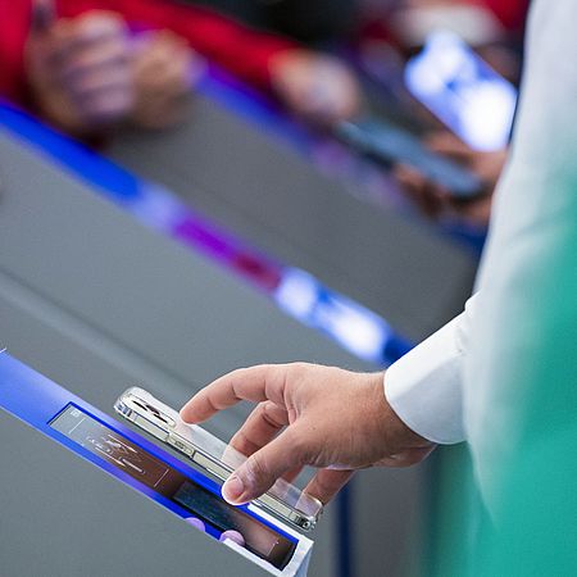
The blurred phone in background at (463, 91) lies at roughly 174 cm from the camera.
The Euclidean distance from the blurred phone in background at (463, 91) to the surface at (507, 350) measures 88 cm.
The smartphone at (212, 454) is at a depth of 91 cm.
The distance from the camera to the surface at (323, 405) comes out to 93 cm.
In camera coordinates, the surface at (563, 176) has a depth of 90 cm.
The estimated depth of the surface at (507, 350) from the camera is 91 cm.
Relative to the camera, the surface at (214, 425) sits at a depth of 100 cm.
